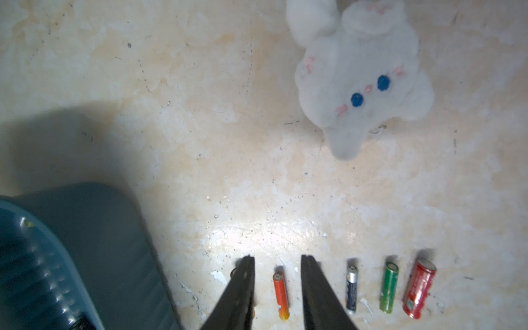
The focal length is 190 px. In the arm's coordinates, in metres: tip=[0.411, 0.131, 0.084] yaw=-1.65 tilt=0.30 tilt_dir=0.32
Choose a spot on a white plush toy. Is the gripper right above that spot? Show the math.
White plush toy: pixel (362, 81)
Spot straight below the gripper: (284, 208)
Error right in the picture: about 0.042 m
Error up in the picture: about 0.090 m
Picture right, in the arm's axes = (cos(yaw), sin(yaw)) = (cos(-1.65), sin(-1.65)) = (-0.079, -0.997)
Picture up, in the arm's axes = (-sin(yaw), cos(yaw)) = (0.997, -0.079)
Move = error right * picture right + error up * picture up = 0.042 * (-0.079, -0.997) + 0.090 * (0.997, -0.079) = (0.086, -0.049) m
Target = tip + move = (0.411, 0.131) + (0.086, -0.049) = (0.497, 0.082) m
Length of the move = sqrt(0.086^2 + (-0.049)^2) = 0.099 m
Lined up (within 0.02 m)? 0.099 >= 0.02, so no
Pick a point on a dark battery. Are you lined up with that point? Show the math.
Dark battery: pixel (352, 271)
Spot straight below the gripper: (284, 208)
Error right in the picture: about 0.061 m
Error up in the picture: about -0.048 m
Picture right, in the arm's axes = (cos(yaw), sin(yaw)) = (cos(-1.65), sin(-1.65)) = (-0.079, -0.997)
Picture up, in the arm's axes = (-sin(yaw), cos(yaw)) = (0.997, -0.079)
Move = error right * picture right + error up * picture up = 0.061 * (-0.079, -0.997) + (-0.048) * (0.997, -0.079) = (-0.053, -0.057) m
Target = tip + move = (0.411, 0.131) + (-0.053, -0.057) = (0.358, 0.074) m
Length of the move = sqrt((-0.053)^2 + (-0.057)^2) = 0.078 m
Lined up (within 0.02 m)? 0.078 >= 0.02, so no
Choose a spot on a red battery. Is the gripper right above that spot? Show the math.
Red battery: pixel (424, 272)
Spot straight below the gripper: (284, 208)
Error right in the picture: about 0.115 m
Error up in the picture: about -0.041 m
Picture right, in the arm's axes = (cos(yaw), sin(yaw)) = (cos(-1.65), sin(-1.65)) = (-0.079, -0.997)
Picture up, in the arm's axes = (-sin(yaw), cos(yaw)) = (0.997, -0.079)
Move = error right * picture right + error up * picture up = 0.115 * (-0.079, -0.997) + (-0.041) * (0.997, -0.079) = (-0.050, -0.111) m
Target = tip + move = (0.411, 0.131) + (-0.050, -0.111) = (0.361, 0.020) m
Length of the move = sqrt((-0.050)^2 + (-0.111)^2) = 0.122 m
Lined up (within 0.02 m)? 0.122 >= 0.02, so no
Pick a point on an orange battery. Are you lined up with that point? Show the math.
Orange battery: pixel (277, 276)
Spot straight below the gripper: (284, 208)
Error right in the picture: about -0.005 m
Error up in the picture: about -0.063 m
Picture right, in the arm's axes = (cos(yaw), sin(yaw)) = (cos(-1.65), sin(-1.65)) = (-0.079, -0.997)
Picture up, in the arm's axes = (-sin(yaw), cos(yaw)) = (0.997, -0.079)
Move = error right * picture right + error up * picture up = -0.005 * (-0.079, -0.997) + (-0.063) * (0.997, -0.079) = (-0.062, 0.010) m
Target = tip + move = (0.411, 0.131) + (-0.062, 0.010) = (0.349, 0.141) m
Length of the move = sqrt((-0.062)^2 + 0.010^2) = 0.063 m
Lined up (within 0.02 m)? 0.063 >= 0.02, so no
